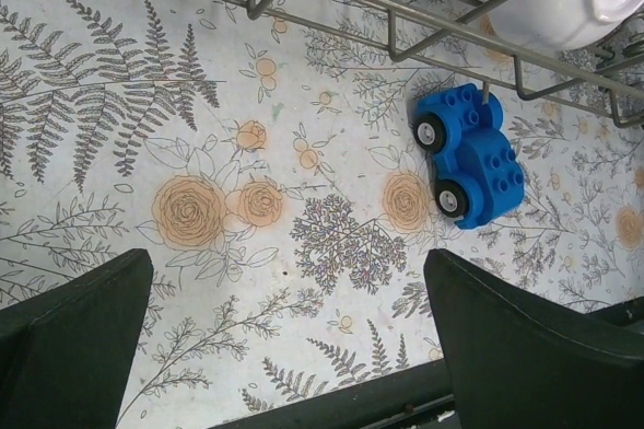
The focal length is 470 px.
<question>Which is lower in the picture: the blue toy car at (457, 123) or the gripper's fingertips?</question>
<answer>The gripper's fingertips.</answer>
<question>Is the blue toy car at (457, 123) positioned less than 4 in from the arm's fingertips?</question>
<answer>no</answer>
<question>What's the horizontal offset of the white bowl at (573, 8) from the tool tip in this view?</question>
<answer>15.8 cm right.</answer>
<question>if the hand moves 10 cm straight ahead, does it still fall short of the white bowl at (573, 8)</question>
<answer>yes</answer>
